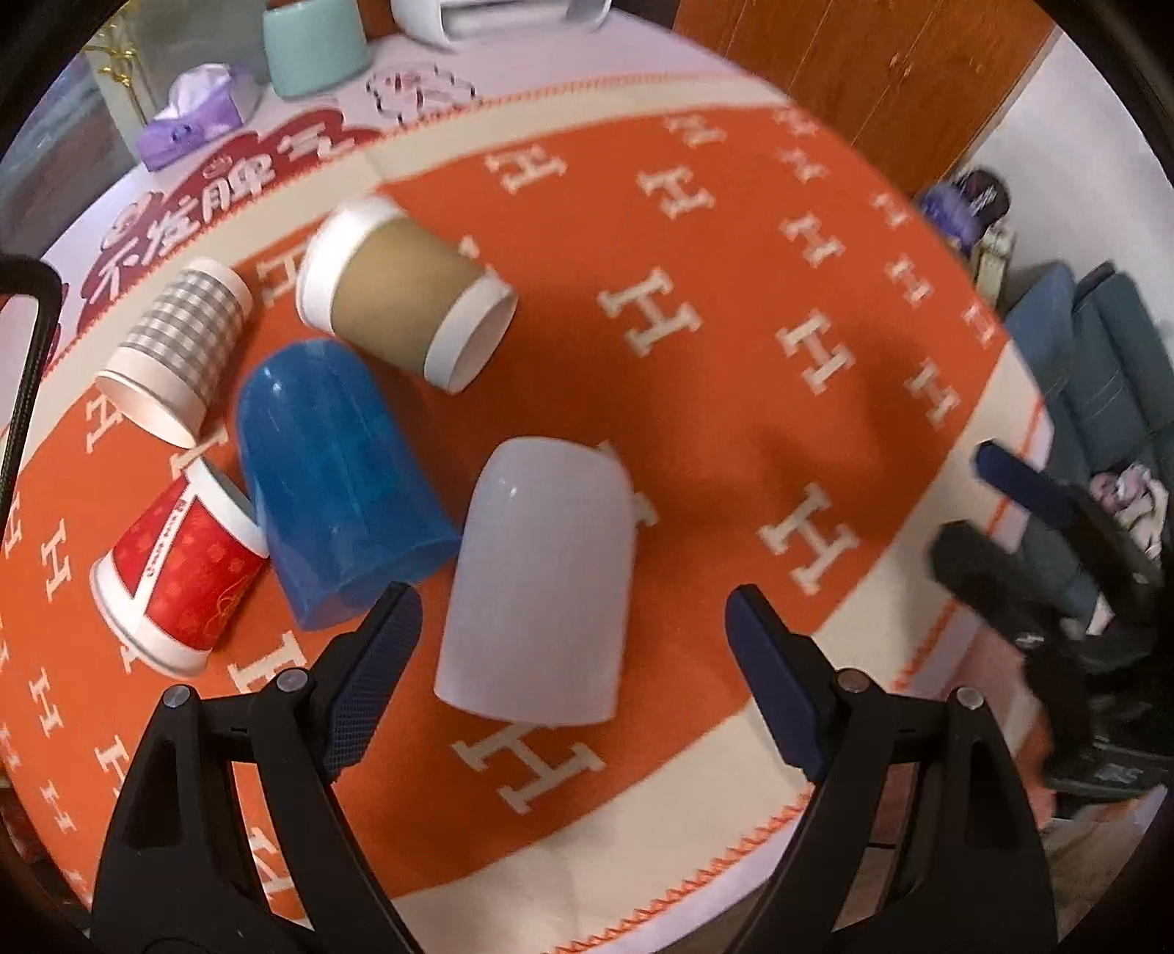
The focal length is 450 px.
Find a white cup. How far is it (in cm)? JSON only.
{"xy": [536, 624], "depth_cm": 13.6}
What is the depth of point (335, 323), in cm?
18.1
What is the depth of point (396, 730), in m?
0.17
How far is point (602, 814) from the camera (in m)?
0.17
